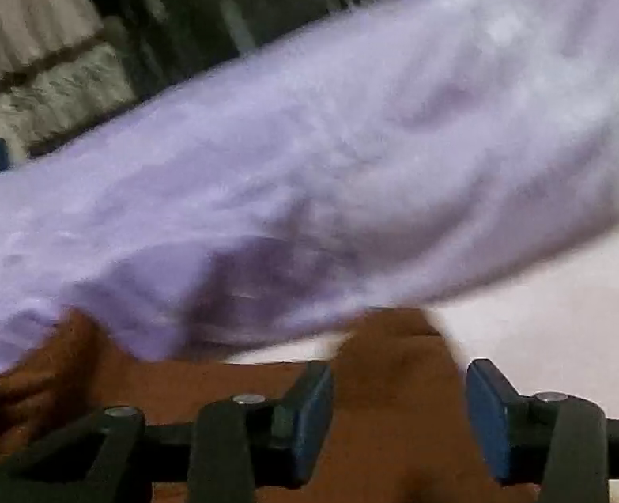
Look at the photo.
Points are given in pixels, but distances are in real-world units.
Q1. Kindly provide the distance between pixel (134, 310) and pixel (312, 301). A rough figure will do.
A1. 0.13 m

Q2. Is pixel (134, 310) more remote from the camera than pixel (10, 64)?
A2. No

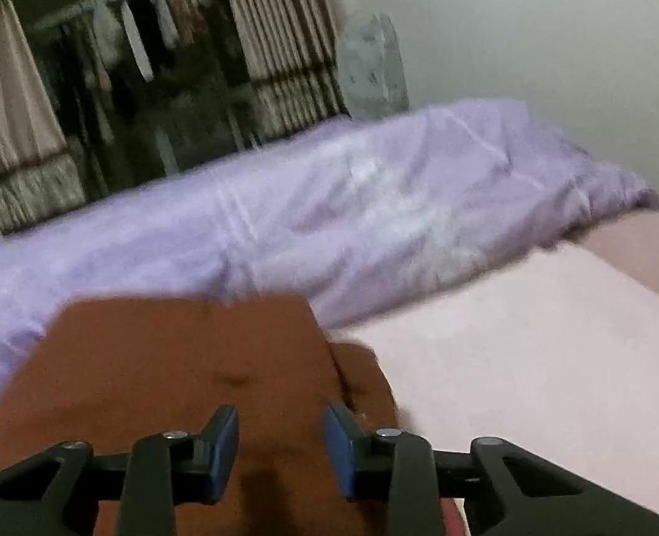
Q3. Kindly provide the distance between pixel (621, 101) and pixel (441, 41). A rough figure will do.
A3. 0.85 m

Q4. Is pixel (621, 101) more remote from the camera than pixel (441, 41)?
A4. No

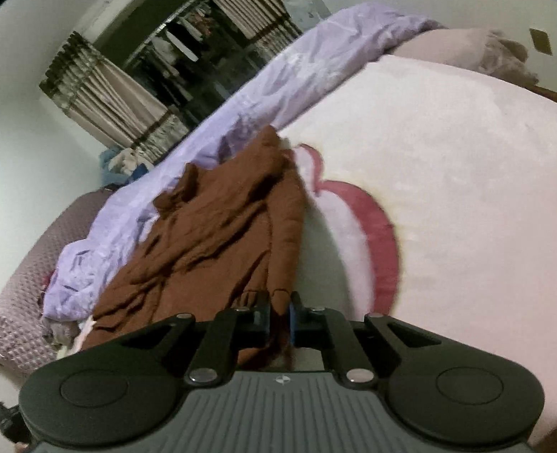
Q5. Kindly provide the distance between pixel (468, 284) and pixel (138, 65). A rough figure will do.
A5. 3.43 m

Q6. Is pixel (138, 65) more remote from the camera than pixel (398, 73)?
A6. Yes

